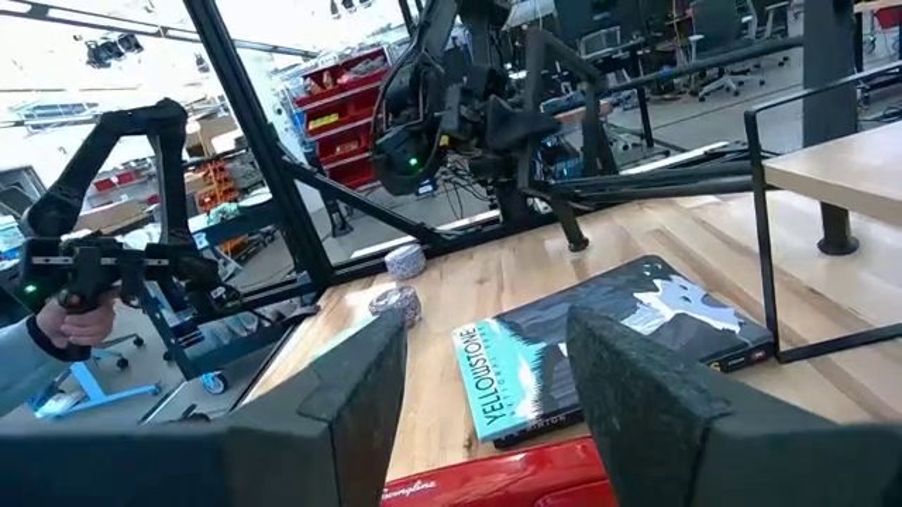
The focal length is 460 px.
Q1. From the fingertips, how far forward (along the gripper axis) is the book @ [509, 345]? Measure in cm.
A1. 25.2

Q2. What direction, left or right, puts the gripper in line with the book @ [509, 345]?
A2. right

